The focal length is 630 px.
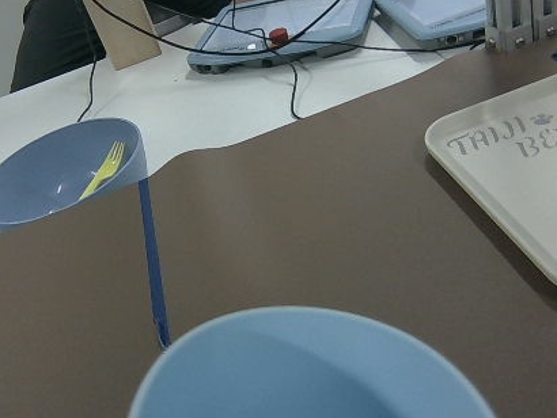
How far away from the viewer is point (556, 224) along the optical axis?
0.42 meters

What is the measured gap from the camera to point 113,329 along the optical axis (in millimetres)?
458

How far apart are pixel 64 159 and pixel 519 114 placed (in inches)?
20.41

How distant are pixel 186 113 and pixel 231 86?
85 millimetres

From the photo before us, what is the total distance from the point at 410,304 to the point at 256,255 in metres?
0.13

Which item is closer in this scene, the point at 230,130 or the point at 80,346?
the point at 80,346

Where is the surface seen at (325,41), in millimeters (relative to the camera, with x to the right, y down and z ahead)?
(68, -245, 914)

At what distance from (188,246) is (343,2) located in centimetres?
64.2

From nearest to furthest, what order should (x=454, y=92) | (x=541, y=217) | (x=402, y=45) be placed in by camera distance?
(x=541, y=217) < (x=454, y=92) < (x=402, y=45)

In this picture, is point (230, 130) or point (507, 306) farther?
point (230, 130)

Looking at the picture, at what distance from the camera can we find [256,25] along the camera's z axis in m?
1.04

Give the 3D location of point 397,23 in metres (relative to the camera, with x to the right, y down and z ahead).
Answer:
(0.174, -0.271, 0.919)

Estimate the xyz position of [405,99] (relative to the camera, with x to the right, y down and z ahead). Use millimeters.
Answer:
(118, -102, 588)

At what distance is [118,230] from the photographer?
553 mm

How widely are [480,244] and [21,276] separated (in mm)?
374

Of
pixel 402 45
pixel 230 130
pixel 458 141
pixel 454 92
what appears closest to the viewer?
pixel 458 141

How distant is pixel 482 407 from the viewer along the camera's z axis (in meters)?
0.19

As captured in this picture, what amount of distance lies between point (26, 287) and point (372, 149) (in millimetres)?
314

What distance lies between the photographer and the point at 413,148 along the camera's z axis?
20.73 inches

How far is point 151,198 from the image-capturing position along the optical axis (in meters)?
0.58

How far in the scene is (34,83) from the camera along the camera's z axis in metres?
1.26

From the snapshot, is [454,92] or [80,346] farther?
[454,92]

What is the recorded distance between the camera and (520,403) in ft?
1.10
